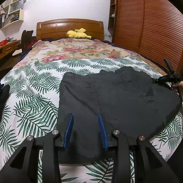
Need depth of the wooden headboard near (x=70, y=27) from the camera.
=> 1.359 m
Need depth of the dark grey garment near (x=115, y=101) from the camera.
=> 0.243 m
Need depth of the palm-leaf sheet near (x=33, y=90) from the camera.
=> 0.259 m
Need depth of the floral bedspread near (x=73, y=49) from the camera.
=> 0.923 m
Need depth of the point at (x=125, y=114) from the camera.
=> 0.207 m
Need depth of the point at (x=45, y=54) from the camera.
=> 0.705 m
